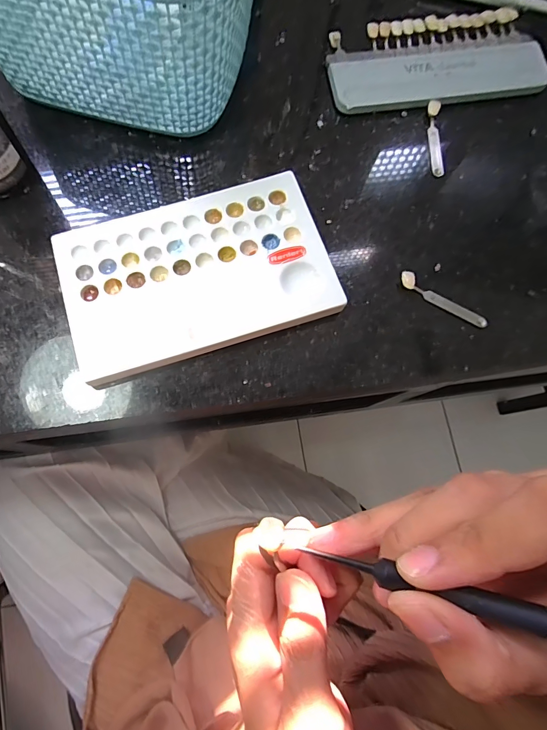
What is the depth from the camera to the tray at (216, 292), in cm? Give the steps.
Edges: (66, 316), (320, 235)
Real span parallel to the image plane ≈ 15.9 cm
Span in pixels = √((320 - 66)² + (316 - 235)²) = 267 px
Focal length ≈ 360 px
Distance from the camera = focal length · real span / span in pixels = 360 · 15.9 / 267 = 21.4 cm
